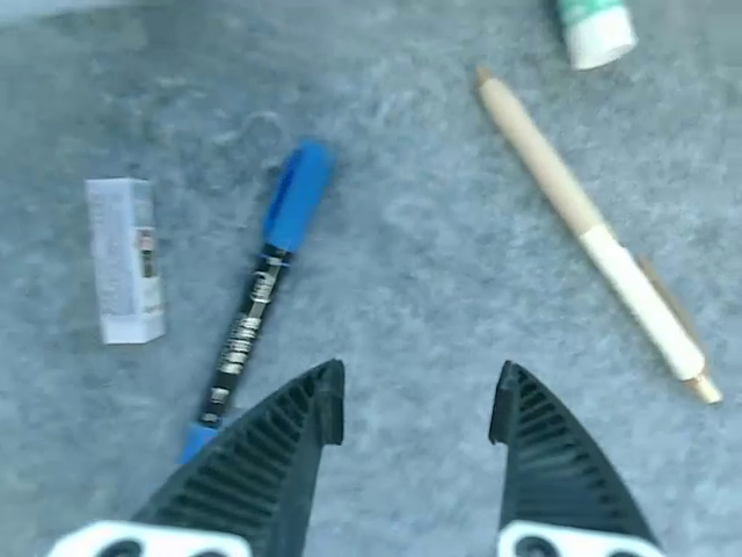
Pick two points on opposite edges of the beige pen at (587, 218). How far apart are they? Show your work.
Actual size ≈ 14.8 cm
Opposite edges: (478, 68), (719, 400)
Apparent size = √((719 − 478)² + (400 − 68)²) = 410 px
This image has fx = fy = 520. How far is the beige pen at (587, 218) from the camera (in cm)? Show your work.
Distance = focal length × actual size ÷ apparent size = 520 × 14.8 ÷ 410 = 18.8 cm
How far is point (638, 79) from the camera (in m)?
0.189
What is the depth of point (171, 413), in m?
0.209
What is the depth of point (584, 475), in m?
0.090
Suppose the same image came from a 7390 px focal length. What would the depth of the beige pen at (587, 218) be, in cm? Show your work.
Distance = focal length × actual size ÷ apparent size = 7390 × 14.8 ÷ 410 = 266.8 cm
